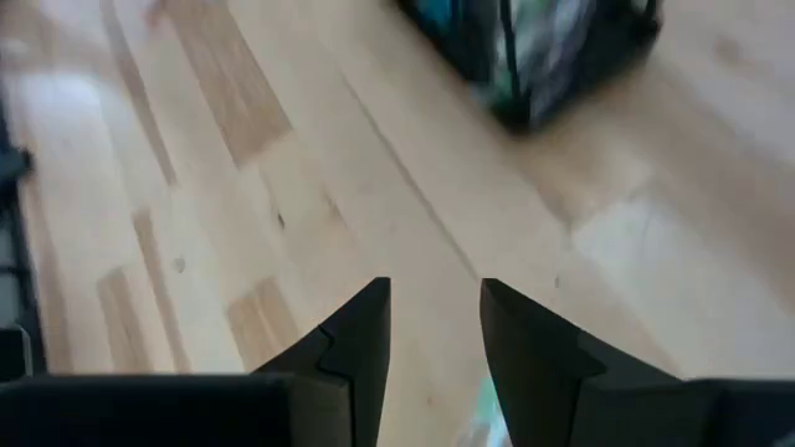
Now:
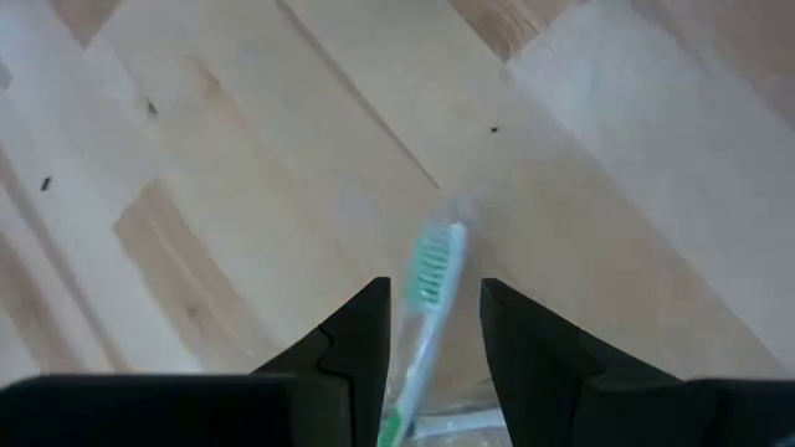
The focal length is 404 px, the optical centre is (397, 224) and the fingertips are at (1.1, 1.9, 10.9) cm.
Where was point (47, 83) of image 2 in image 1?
[203, 190]
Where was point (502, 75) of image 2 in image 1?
[566, 246]
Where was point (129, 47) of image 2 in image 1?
[274, 174]
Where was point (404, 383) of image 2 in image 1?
out of view
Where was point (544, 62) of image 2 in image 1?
[600, 236]
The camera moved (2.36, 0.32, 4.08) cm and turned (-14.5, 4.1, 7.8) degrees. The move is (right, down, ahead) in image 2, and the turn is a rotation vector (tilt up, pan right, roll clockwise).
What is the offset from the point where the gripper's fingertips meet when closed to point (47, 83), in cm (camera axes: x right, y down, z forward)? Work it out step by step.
Match in image 1: (203, 190)
Lens distortion: small
With the camera's turn undone = (203, 190) rotated by (14.5, -4.1, -7.8) degrees = (145, 111)
Parallax in x = 145 − 47 = 98 px
Pixels from centre = 145 − 397 = -252 px
Depth = (focal length × move right − pixels from centre × move ahead) ÷ parallax = (404 × 2.36 − (-252) × 4.08) ÷ 98 = (953.44 − (-1028.16)) ÷ 98 = 1981.6 ÷ 98 = 20.2 cm
Right of the camera ≈ -17.7 cm
Down from the camera ≈ -7.1 cm
From the fingertips = (right, down, depth) − fingertips = (-17.7, -7.1, 20.2) − (1.1, 1.9, 10.9) = (-18.8, -9.0, 9.3) cm
Between the fingers? no
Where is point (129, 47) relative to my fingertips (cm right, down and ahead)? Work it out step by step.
Match in image 1: (274, 174)
Lens distortion: small
With the camera's turn undone = (274, 174) rotated by (14.5, -4.1, -7.8) degrees = (219, 83)
Parallax in x = 219 − 129 = 90 px
Pixels from centre = 219 − 397 = -178 px
Depth = (focal length × move right − pixels from centre × move ahead) ÷ parallax = (404 × 2.36 − (-178) × 4.08) ÷ 90 = (953.44 − (-726.24)) ÷ 90 = 1679.68 ÷ 90 = 18.7 cm
Right of the camera = (x − centre x) × depth ÷ focal length = (129 − 397) × 18.7 ÷ 404 = -12.4 cm
Down from the camera = (y − centre y) × depth ÷ focal length = (47 − 224) × 18.7 ÷ 404 = -8.2 cm
From the fingertips = (right, down, depth) − fingertips = (-12.4, -8.2, 18.7) − (1.1, 1.9, 10.9) = (-13.5, -10.1, 7.8) cm
Between the fingers? no
